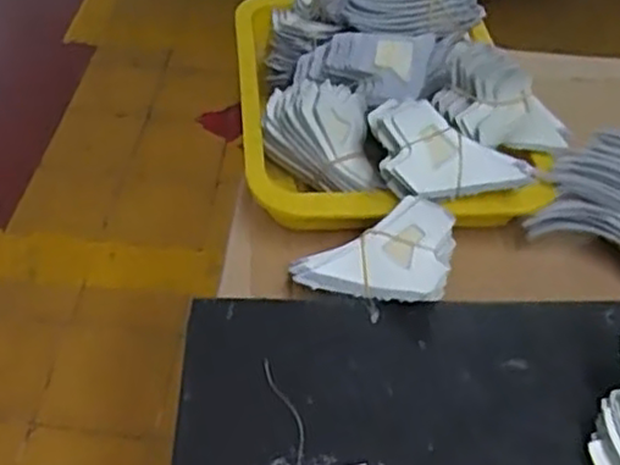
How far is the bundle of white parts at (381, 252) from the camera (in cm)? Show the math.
Opposite edges: (288, 268), (450, 265)
Actual size ≈ 9.4 cm
Size in pixels = √((450 - 288)² + (268 - 265)²) = 162 px
Focal length ≈ 780 px
Depth = focal length × actual size / size in pixels = 780 × 9.4 / 162 = 45.3 cm
